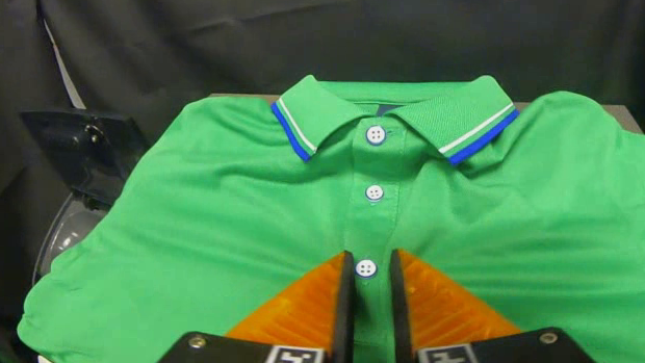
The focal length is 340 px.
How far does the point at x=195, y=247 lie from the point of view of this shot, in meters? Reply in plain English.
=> The estimated depth of the point at x=195, y=247 from the camera is 0.183 meters.
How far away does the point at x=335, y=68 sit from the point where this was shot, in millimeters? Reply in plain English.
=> Looking through the camera, the point at x=335, y=68 is about 765 millimeters away.
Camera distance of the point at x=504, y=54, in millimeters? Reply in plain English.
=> The camera is separated from the point at x=504, y=54 by 642 millimeters.
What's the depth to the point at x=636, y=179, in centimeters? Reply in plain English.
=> Measured from the camera, the point at x=636, y=179 is 13.6 centimeters away.
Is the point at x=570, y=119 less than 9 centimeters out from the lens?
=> no
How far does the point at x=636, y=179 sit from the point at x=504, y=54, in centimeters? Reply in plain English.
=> distance from the point at x=504, y=54 to the point at x=636, y=179 is roughly 64.7 centimeters
